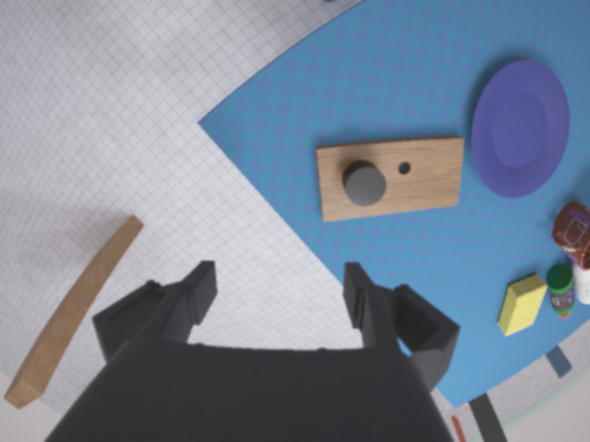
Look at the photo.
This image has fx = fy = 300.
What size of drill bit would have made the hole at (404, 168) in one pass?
1.5 cm

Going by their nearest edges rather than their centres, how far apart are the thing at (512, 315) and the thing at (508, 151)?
17.7 cm

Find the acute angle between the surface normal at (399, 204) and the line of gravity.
0°

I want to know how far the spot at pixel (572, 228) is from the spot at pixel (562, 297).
15.5 cm

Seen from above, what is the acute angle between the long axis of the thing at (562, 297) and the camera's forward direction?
40°

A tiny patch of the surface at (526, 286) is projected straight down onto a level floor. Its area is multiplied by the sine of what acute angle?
0°

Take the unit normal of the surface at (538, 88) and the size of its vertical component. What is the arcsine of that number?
69°

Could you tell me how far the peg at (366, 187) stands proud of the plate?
2.3 cm

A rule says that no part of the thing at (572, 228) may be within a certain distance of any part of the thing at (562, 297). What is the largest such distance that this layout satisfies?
4.1 cm

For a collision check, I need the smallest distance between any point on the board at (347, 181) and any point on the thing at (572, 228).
19.6 cm

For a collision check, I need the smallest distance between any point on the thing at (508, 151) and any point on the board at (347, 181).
0.9 cm

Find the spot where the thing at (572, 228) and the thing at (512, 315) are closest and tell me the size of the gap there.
6.4 cm

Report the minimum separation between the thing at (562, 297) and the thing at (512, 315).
1.9 cm

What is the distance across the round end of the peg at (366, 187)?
4.2 cm

